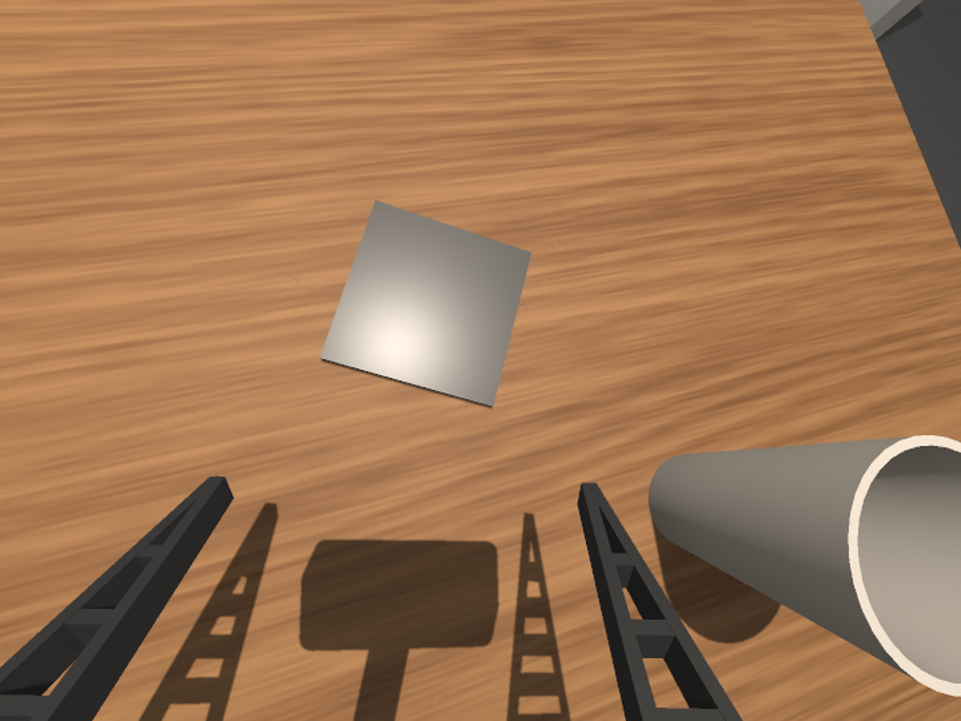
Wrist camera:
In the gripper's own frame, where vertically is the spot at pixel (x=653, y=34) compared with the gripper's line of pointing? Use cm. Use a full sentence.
To bring the jaws onto the spot at pixel (x=653, y=34) vertically in the wrist view, the gripper should travel 14 centimeters up.
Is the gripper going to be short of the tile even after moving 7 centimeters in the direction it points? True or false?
true
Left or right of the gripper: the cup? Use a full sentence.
The side of the gripper that the cup is on is the right.
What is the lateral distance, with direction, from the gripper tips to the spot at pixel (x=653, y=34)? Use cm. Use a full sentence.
The arm's lateral step to align the jaws with the spot at pixel (x=653, y=34) is 13 centimeters to the right.
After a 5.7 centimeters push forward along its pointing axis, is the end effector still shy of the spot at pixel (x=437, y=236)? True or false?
true
